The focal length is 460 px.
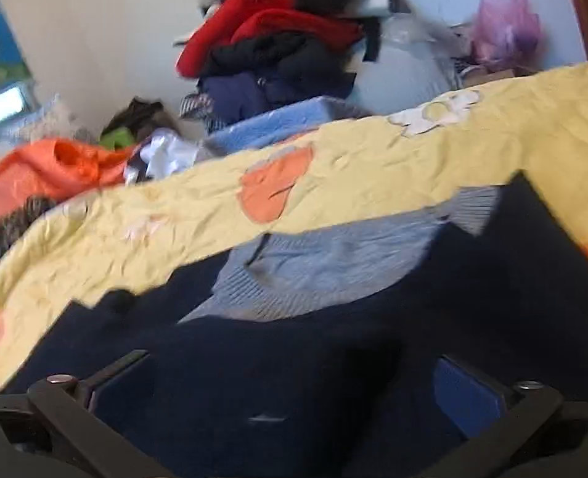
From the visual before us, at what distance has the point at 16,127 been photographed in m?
1.92

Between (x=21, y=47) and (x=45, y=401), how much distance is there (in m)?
2.79

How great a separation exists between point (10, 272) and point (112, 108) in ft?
7.85

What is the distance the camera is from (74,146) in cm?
90.4

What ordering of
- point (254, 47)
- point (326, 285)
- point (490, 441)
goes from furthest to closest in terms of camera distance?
point (254, 47)
point (326, 285)
point (490, 441)

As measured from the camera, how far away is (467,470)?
0.06 metres

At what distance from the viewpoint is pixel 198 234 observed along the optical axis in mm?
438

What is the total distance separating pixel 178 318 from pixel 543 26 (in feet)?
6.83

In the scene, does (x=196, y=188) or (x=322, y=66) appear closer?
(x=196, y=188)

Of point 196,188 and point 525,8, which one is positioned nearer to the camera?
point 196,188

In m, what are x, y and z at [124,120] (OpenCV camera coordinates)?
(-0.964, -0.678, 2.441)

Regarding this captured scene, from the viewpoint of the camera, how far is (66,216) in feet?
2.12

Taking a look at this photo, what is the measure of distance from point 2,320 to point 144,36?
2353 mm

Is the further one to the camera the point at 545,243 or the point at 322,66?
the point at 322,66

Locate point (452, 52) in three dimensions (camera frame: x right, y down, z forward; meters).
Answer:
(0.615, -0.729, 1.610)

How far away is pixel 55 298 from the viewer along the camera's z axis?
456 millimetres

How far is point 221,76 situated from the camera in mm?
1573

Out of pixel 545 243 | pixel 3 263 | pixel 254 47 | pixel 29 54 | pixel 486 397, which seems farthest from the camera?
pixel 29 54

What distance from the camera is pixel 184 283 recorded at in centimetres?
35.7

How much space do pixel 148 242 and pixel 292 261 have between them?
21.2 centimetres

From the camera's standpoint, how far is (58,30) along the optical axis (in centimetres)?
235.5

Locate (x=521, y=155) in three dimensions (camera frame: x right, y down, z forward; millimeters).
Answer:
(172, -64, 314)

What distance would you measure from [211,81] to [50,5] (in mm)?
1661
